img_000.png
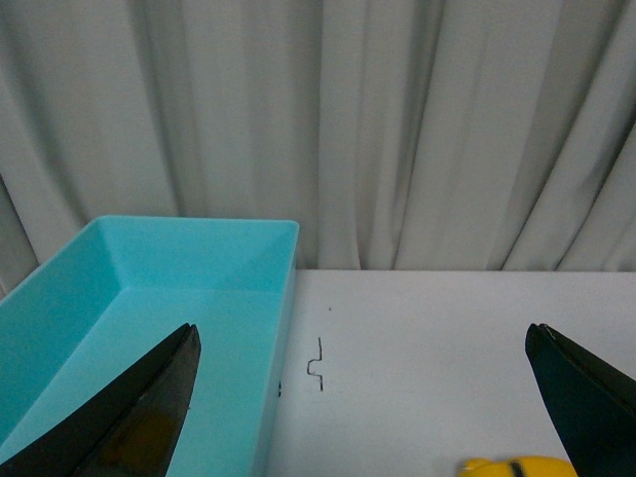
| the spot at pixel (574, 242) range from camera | 56 cm |
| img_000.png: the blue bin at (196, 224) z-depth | 48 cm |
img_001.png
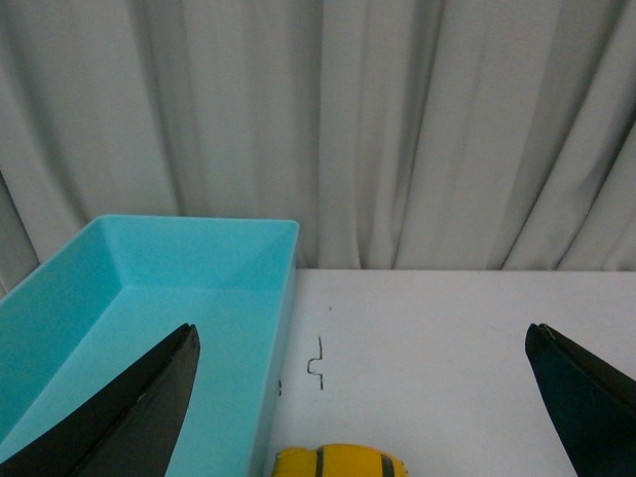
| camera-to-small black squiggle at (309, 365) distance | 43 cm |
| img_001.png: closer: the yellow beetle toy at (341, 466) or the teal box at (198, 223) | The yellow beetle toy |
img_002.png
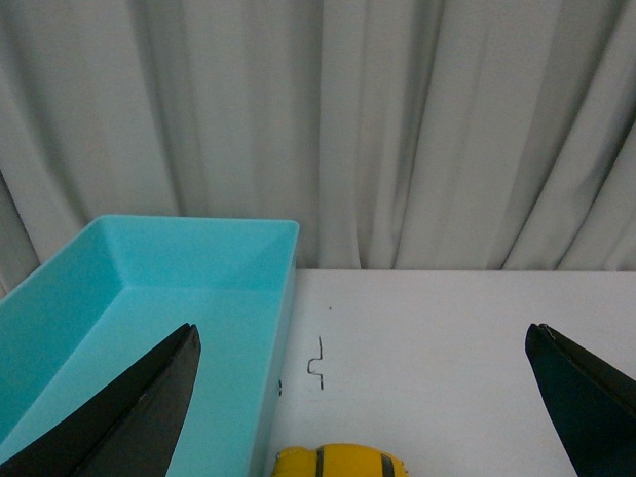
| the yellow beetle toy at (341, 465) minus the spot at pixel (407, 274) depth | -26 cm |
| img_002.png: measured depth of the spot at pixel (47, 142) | 47 cm |
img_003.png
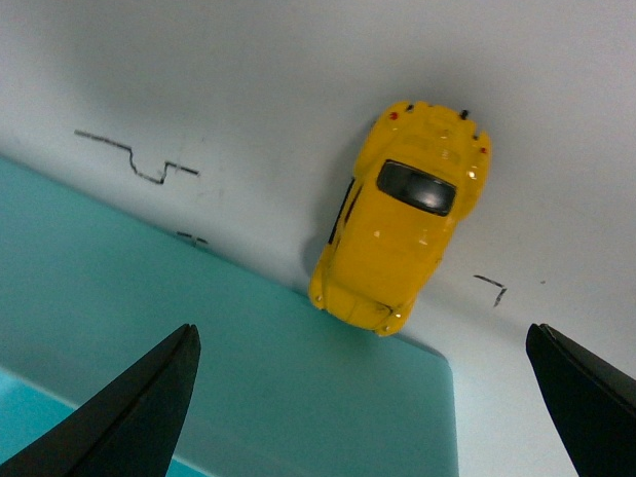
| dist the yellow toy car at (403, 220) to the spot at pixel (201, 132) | 11 cm |
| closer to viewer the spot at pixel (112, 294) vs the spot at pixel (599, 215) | The spot at pixel (599, 215) |
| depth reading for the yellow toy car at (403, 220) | 14 cm |
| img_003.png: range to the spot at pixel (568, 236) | 16 cm |
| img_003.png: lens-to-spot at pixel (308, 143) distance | 18 cm |
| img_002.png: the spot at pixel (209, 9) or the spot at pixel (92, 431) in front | The spot at pixel (92, 431) |
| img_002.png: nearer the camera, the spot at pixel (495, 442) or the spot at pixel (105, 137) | The spot at pixel (495, 442) |
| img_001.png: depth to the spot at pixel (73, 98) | 45 cm |
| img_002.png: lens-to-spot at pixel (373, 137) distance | 47 cm |
